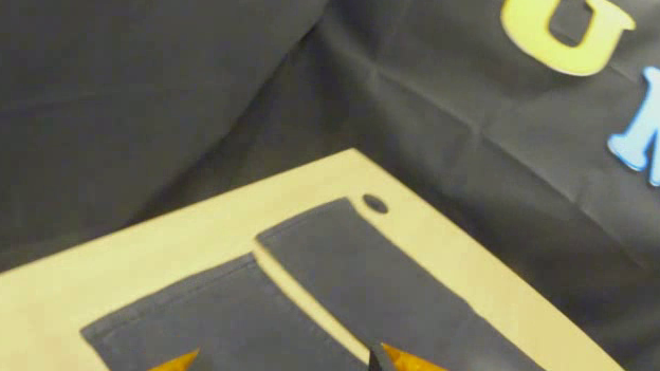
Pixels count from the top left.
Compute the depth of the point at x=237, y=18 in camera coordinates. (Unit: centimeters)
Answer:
41.3 cm
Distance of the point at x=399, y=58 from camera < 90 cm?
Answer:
Yes
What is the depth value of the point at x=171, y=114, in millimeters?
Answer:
435 mm
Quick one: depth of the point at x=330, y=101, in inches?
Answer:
21.6 in
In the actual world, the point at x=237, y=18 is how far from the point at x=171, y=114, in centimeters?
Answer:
18.7 cm
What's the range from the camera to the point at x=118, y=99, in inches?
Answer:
15.0 in
